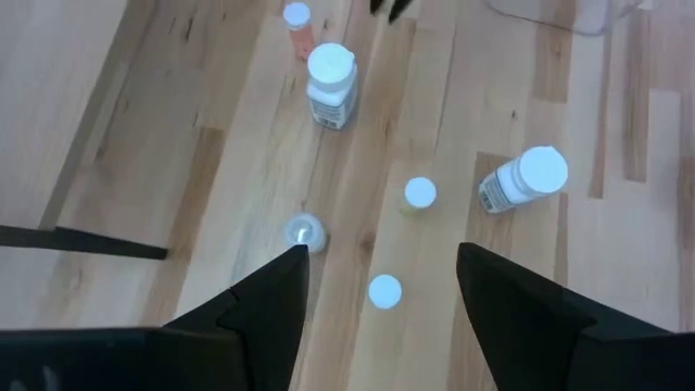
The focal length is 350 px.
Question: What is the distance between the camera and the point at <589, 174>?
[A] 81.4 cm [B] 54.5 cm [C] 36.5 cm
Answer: C

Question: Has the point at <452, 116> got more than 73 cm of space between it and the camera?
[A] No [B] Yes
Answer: A

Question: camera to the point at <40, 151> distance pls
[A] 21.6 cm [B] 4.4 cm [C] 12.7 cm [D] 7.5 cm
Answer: A

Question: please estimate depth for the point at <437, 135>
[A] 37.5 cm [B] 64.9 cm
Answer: A

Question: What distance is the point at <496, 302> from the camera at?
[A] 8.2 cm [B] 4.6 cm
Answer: A

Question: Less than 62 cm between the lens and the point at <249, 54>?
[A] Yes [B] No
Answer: A

